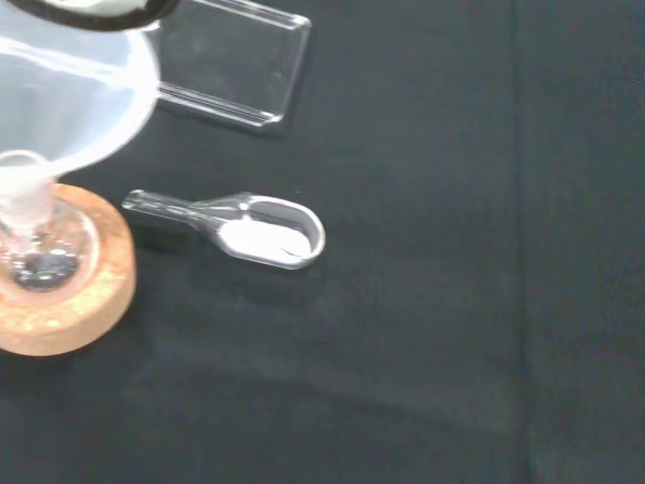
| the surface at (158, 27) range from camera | 427 millimetres |
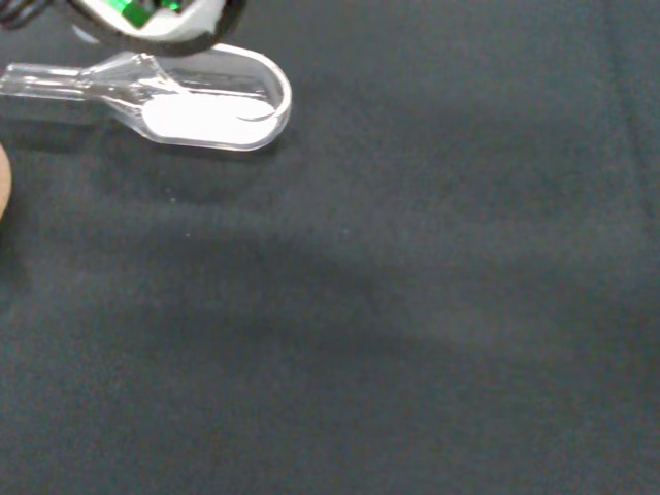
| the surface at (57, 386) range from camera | 175 millimetres |
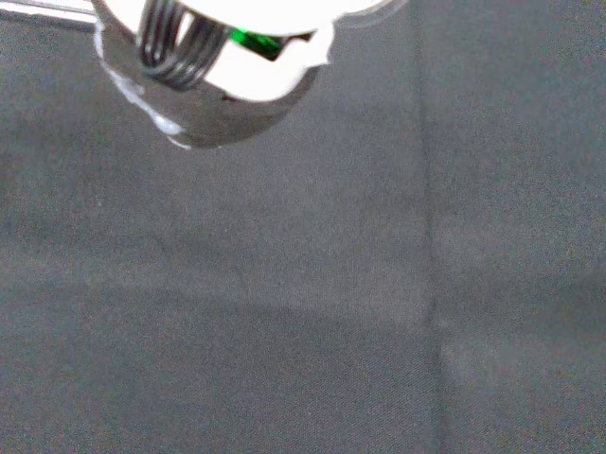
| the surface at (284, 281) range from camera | 258 millimetres |
